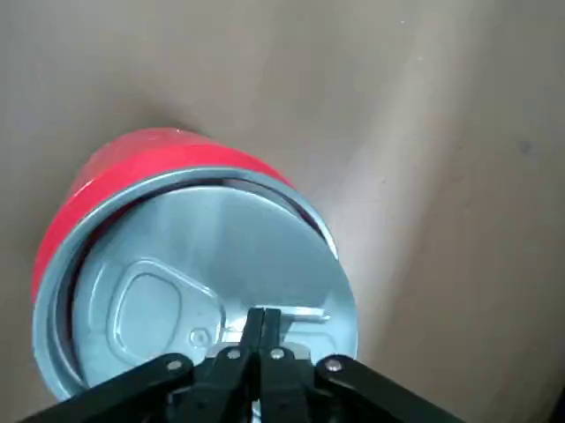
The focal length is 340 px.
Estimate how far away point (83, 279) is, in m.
0.153
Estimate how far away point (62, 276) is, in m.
0.147
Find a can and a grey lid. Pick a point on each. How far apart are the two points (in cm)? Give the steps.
Can: at (177, 233), depth ~ 15.7 cm
Grey lid: at (169, 282), depth ~ 16.0 cm
Difference across the image ~ 2.4 cm
Depth difference = 16.0 - 15.7 = 0.3 cm
Straight-line distance = sqrt(difference across the image**2 + depth difference**2) = sqrt(2.4**2 + 0.3**2) = 2.4 cm
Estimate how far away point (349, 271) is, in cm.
49.5
